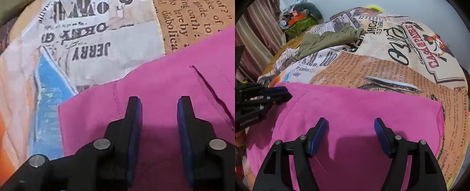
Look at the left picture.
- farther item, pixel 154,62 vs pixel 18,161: pixel 18,161
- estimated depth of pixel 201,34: 16.3 cm
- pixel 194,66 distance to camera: 12.9 cm
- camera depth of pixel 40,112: 15.8 cm
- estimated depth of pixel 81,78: 15.7 cm
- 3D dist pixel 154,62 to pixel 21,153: 13.1 cm
